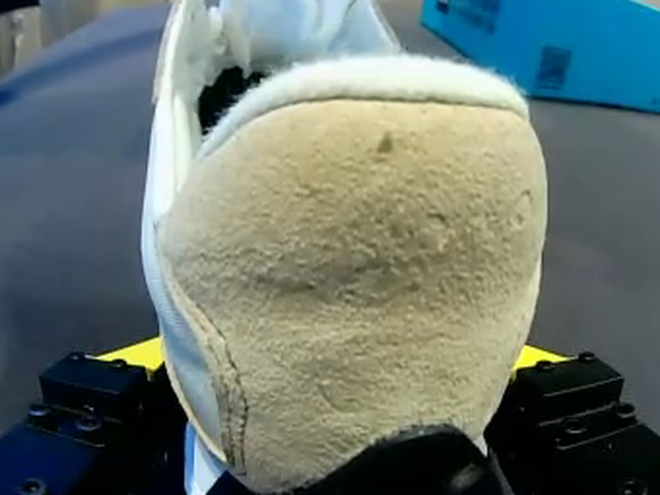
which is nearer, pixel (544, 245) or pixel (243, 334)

Closer: pixel (243, 334)

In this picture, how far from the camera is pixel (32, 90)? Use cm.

About 34.4 centimeters.

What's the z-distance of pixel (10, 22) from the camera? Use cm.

Roughly 89.2 centimeters.

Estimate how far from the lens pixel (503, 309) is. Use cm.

Somewhere near 6.4 centimeters.

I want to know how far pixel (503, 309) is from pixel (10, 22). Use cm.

About 155.3 centimeters, straight-line.

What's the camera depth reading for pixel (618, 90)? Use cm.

I'd estimate 38.5 centimeters.

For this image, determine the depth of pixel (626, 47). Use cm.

Maybe 34.7 centimeters.

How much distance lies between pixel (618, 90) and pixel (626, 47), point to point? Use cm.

Looks like 5.7 centimeters.

